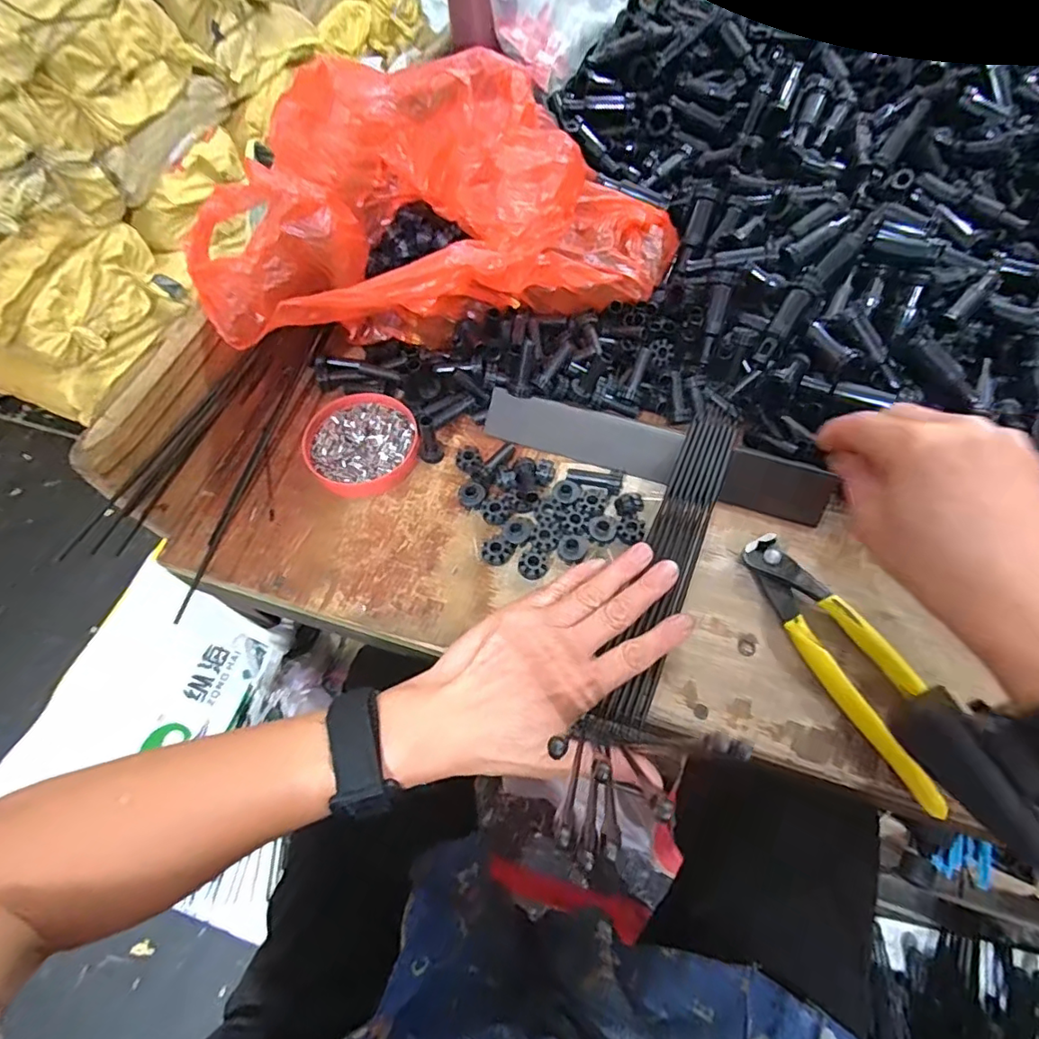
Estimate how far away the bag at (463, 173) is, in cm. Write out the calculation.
Opposite edges: (186, 243), (673, 222)
Actual size ≈ 35.4 cm
Size in pixels = sqrt((673 - 186)^2 + (243 - 222)^2) = 487 px
Focal length ≈ 550 px
Depth = focal length * actual size / size in pixels = 550 * 35.4 / 487 = 40.0 cm
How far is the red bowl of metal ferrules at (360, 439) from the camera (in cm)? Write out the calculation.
Opposite edges: (301, 443), (419, 443)
Actual size ≈ 8.8 cm
Size in pixels = 419 - 301 = 118 px
Depth = focal length * actual size / size in pixels = 550 * 8.8 / 118 = 41.0 cm
